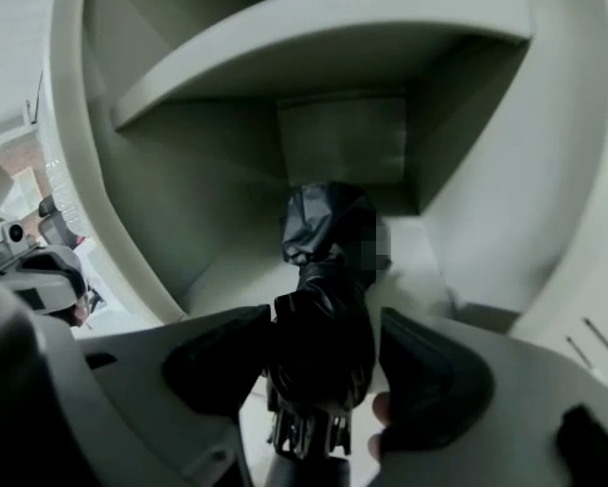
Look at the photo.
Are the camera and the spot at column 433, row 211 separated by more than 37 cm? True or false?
false
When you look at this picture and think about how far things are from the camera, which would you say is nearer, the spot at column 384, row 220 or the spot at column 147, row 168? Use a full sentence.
Of the spot at column 147, row 168 and the spot at column 384, row 220, the one nearer the lens is the spot at column 147, row 168.
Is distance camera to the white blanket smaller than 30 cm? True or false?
I don't see any white blanket in this image.
